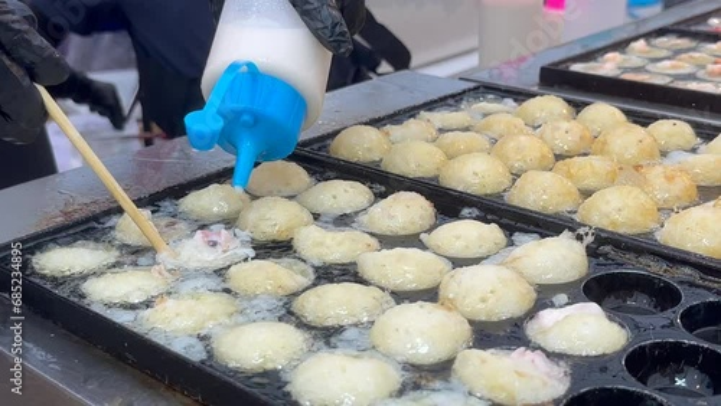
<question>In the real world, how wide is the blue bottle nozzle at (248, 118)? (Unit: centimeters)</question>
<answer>5.3 cm.</answer>
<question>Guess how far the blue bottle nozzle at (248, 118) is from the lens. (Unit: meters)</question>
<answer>0.590 m.</answer>
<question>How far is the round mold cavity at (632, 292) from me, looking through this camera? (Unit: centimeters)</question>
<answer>59.9 cm.</answer>
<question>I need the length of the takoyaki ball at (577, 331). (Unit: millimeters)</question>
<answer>42 mm.</answer>
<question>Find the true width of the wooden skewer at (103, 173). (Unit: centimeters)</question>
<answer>0.5 cm.</answer>
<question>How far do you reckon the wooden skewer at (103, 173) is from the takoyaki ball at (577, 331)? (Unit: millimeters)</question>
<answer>228 mm.</answer>
